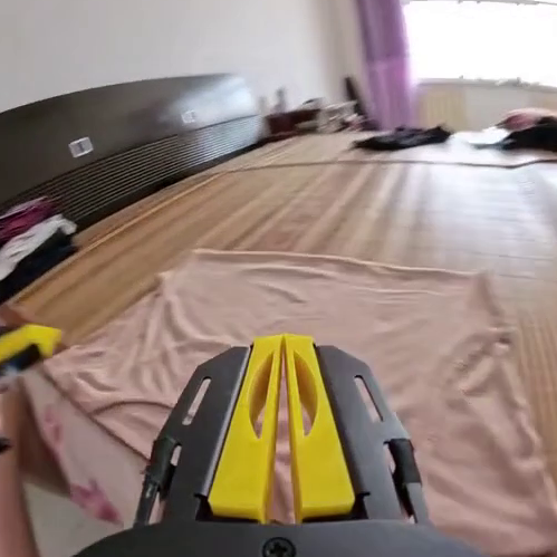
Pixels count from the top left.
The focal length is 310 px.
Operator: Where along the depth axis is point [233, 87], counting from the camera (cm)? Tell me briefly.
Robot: Relative to the camera, point [233, 87] sits at a depth of 216.9cm.
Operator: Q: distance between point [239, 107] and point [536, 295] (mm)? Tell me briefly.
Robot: A straight line from point [239, 107] to point [536, 295] would be 2400mm long.
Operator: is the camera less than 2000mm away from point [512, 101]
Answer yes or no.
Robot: No
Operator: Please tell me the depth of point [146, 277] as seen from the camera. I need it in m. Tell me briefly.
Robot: The distance between the lens and point [146, 277] is 0.647m.
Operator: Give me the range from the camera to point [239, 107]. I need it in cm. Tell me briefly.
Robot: The distance between the lens and point [239, 107] is 223.3cm.
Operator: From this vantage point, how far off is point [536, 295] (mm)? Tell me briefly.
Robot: The estimated depth of point [536, 295] from the camera is 361mm.
